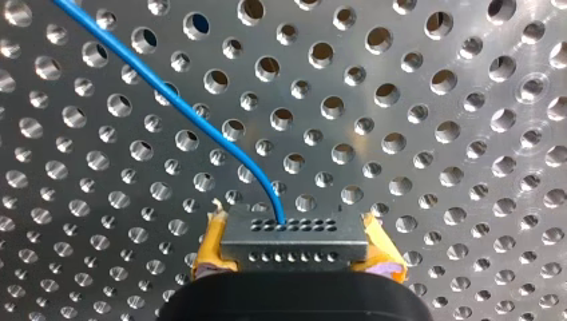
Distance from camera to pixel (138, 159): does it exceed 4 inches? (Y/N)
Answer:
Y
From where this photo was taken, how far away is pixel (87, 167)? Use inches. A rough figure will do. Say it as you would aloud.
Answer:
seven inches
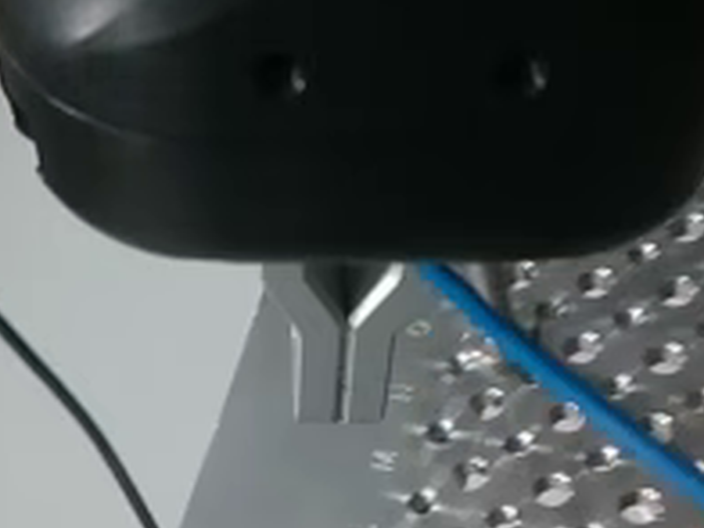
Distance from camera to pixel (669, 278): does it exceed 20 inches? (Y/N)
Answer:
N
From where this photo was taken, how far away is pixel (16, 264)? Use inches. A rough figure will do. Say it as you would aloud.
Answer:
forty-seven inches
